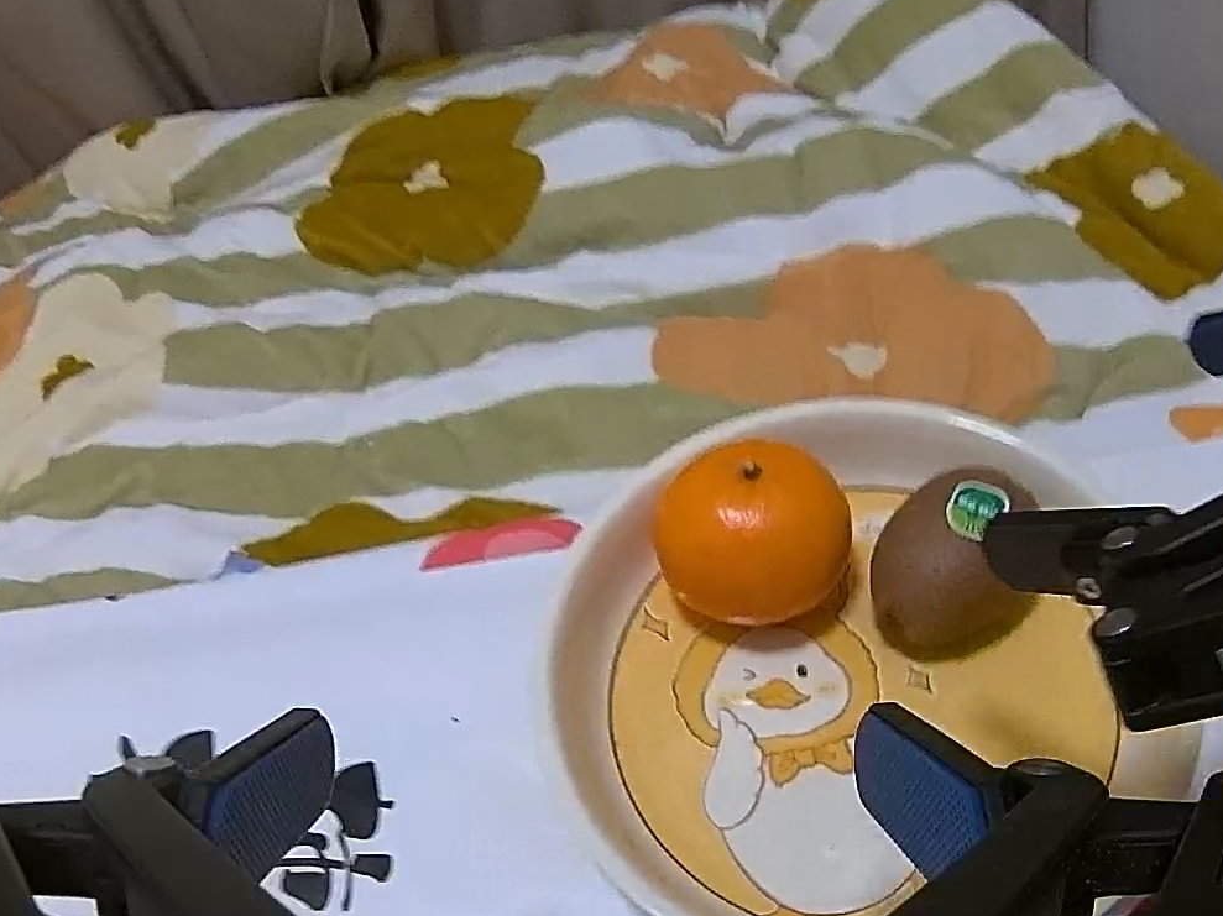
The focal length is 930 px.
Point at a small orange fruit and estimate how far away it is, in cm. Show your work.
Position in the image: (754, 525)
Edges: (652, 532), (851, 532)
Apparent span = 851 - 652 = 199 px
Physical span ~ 6.1 cm
Depth = focal length * physical span / apparent span = 930 * 6.1 / 199 = 28.5 cm
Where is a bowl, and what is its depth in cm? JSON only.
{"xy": [727, 827], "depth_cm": 24.9}
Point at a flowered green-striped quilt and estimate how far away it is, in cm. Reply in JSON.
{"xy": [445, 297], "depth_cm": 75.5}
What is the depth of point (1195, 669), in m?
0.113
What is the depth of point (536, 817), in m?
0.268
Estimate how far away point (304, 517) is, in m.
0.643
